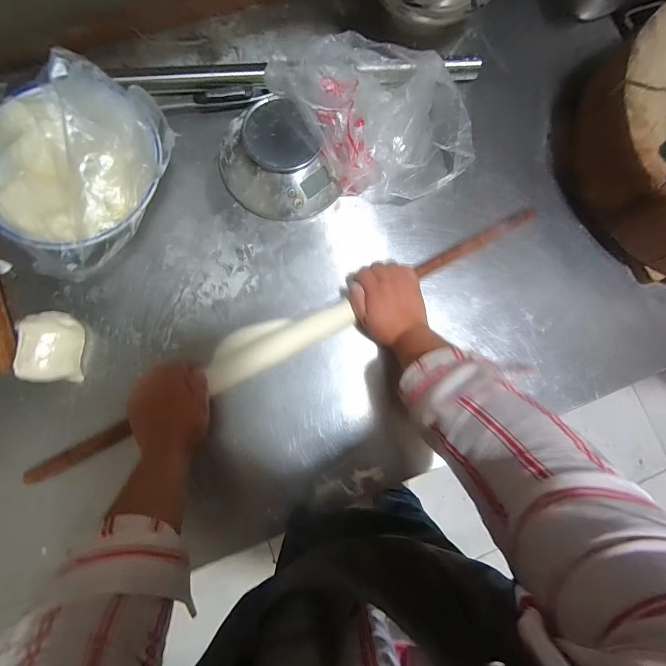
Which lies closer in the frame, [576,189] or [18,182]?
[18,182]

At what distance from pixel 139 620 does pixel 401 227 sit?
1.712 feet

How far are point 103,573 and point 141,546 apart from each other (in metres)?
0.030

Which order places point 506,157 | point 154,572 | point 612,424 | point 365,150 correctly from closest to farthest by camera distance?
point 154,572, point 365,150, point 506,157, point 612,424

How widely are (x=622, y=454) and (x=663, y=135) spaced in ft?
4.316

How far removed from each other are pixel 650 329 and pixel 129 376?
0.781 meters

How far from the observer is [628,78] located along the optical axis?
0.432 meters

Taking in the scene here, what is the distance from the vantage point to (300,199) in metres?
0.480

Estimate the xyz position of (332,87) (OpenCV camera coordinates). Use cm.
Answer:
(-0.1, -32.3, 44.0)

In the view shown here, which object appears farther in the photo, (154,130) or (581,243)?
(581,243)

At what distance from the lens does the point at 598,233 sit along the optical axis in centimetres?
51.8

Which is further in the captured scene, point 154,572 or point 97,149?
point 97,149

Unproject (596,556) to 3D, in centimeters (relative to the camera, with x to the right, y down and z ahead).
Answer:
(13.8, 11.7, 17.5)

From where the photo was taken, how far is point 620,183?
45.4 cm

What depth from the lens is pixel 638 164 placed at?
426 millimetres

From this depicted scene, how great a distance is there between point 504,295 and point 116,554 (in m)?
0.551

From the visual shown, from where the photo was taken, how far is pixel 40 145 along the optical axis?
1.319ft

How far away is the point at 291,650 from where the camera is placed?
0.220 meters

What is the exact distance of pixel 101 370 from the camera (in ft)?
1.522

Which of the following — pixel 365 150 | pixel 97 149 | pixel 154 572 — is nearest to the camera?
pixel 154 572

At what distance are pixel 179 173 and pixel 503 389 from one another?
528 mm

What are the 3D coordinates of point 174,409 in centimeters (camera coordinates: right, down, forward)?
(-19.4, 9.4, 40.8)

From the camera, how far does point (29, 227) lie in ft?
1.275
